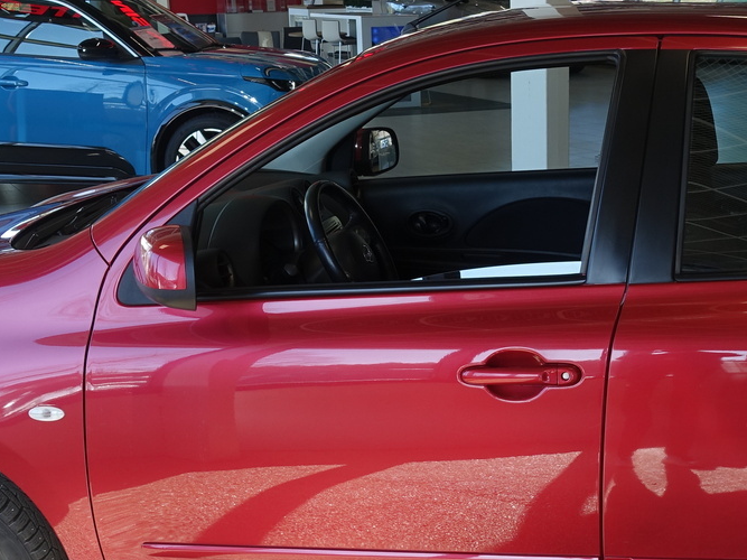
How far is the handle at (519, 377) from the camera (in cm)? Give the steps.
Endpoints: (459, 375), (580, 375)
Real size ≈ 23.3 cm
Size in pixels = 580 - 459 = 121 px
Focal length ≈ 1210 px
Depth = focal length · real size / size in pixels = 1210 · 23.3 / 121 = 233.0 cm
